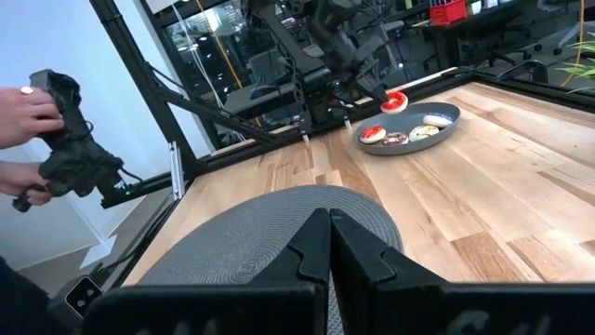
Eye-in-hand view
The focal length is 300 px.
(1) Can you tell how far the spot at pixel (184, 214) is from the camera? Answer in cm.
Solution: 59.4
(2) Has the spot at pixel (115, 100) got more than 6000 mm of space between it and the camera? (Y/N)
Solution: N
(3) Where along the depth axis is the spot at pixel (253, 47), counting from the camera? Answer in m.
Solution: 3.601
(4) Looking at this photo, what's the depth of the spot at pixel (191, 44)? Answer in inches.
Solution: 140.8
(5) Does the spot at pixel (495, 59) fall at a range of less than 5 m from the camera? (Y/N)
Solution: Y
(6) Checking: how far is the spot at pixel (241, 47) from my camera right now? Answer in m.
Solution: 3.599
